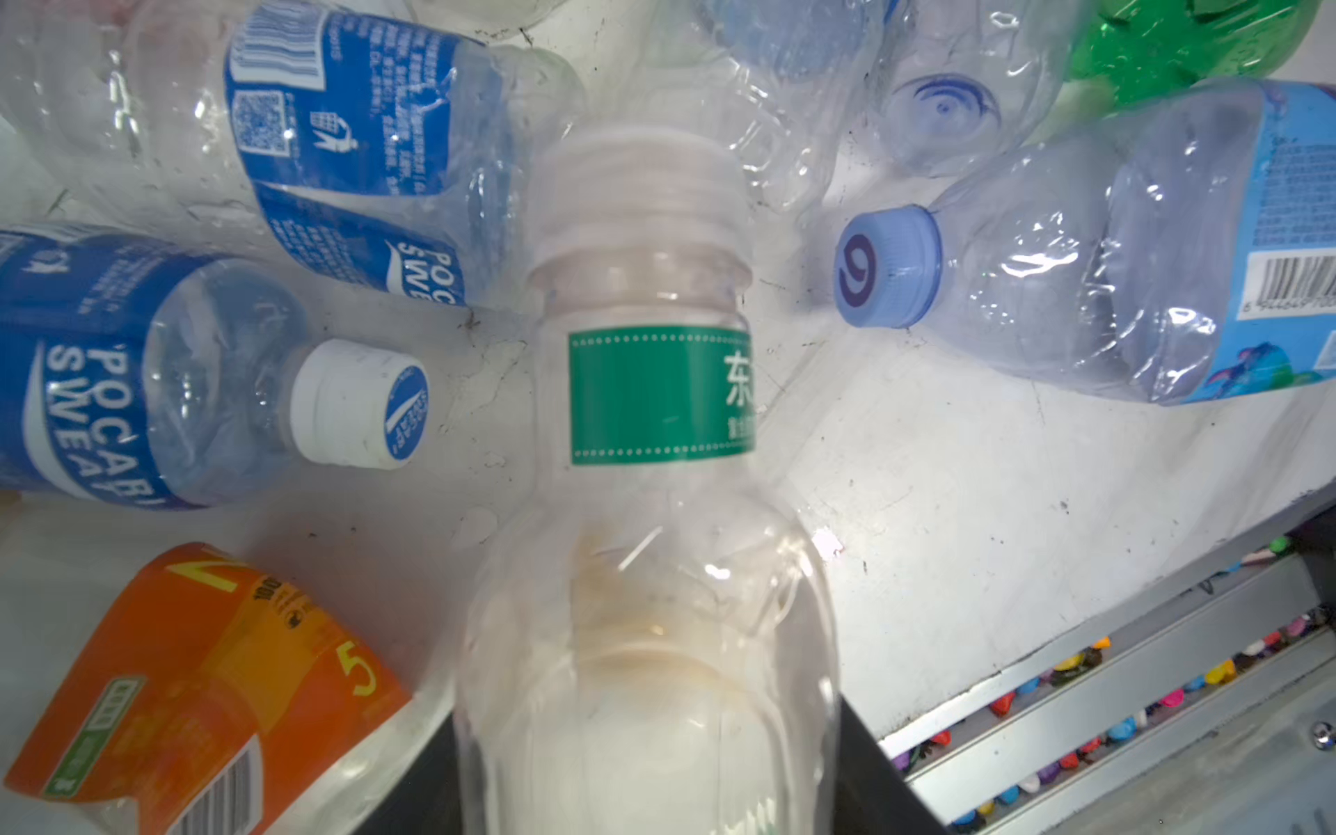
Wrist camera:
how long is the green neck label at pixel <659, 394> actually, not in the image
2.8 centimetres
